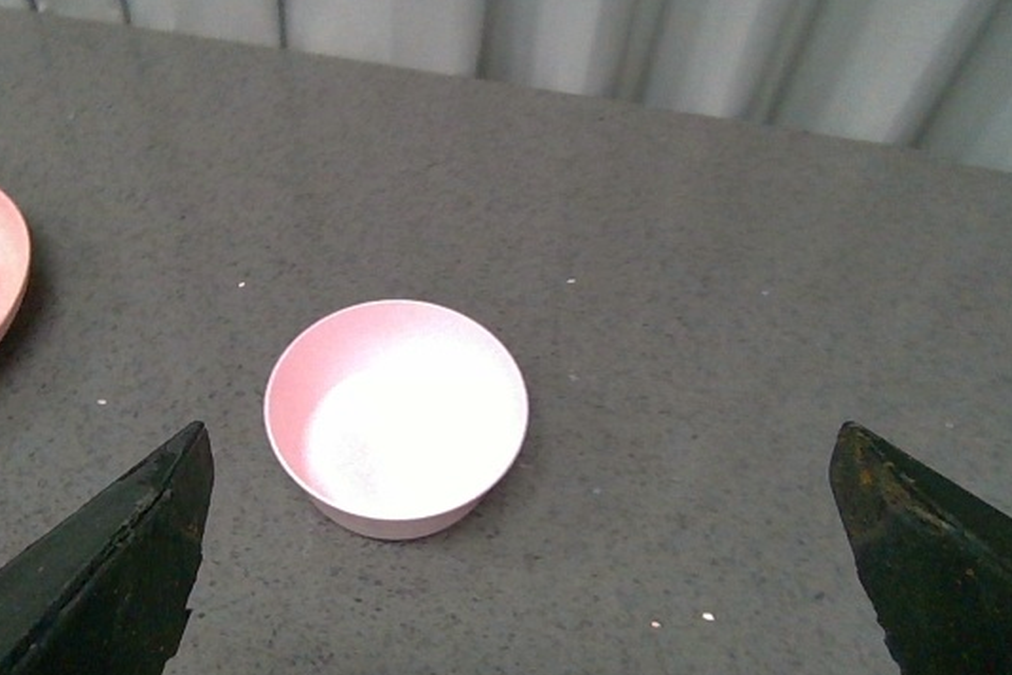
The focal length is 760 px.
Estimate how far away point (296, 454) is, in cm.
36.0
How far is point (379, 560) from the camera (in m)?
0.342
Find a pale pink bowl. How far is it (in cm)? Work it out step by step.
Pixel: (397, 406)
Edges: (311, 326), (480, 495)
Apparent size = sqrt((480 - 311)^2 + (495 - 326)^2) = 239 px
Real size ≈ 11.6 cm
Depth = focal length * real size / apparent size = 760 * 11.6 / 239 = 36.9 cm
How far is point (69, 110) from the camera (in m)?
0.578
